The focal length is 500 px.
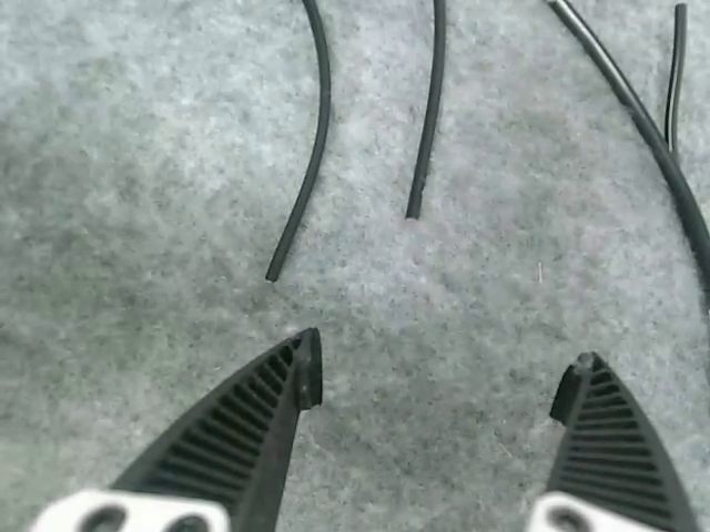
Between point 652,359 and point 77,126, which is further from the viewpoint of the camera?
point 652,359

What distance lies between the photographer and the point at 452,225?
161 millimetres

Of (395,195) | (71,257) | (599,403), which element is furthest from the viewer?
(395,195)

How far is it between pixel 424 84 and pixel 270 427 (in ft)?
0.40

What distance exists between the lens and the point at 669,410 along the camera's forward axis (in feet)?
0.55

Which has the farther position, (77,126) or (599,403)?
(77,126)

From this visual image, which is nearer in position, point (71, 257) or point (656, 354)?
point (71, 257)

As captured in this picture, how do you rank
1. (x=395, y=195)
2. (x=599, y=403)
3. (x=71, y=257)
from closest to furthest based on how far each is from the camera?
(x=599, y=403) < (x=71, y=257) < (x=395, y=195)

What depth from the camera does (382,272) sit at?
0.506 ft

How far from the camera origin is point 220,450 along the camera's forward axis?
0.287 feet

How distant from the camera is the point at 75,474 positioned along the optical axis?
0.13 metres

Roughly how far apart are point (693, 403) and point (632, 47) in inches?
5.09

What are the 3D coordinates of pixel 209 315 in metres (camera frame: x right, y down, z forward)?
(-0.045, 0.014, 0.143)

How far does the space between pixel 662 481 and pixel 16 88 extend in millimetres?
181

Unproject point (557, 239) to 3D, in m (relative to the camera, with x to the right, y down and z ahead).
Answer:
(0.064, -0.009, 0.167)

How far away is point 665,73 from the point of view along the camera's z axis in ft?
0.61

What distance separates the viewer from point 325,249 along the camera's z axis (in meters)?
0.15

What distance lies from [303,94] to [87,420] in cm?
11.2

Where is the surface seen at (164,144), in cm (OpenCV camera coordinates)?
(-5.9, -3.6, 14.7)

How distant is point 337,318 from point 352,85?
0.07 meters

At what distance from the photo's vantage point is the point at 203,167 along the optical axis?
0.15 meters

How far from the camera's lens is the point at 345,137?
0.16 m

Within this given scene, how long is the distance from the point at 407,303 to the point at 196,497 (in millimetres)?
88
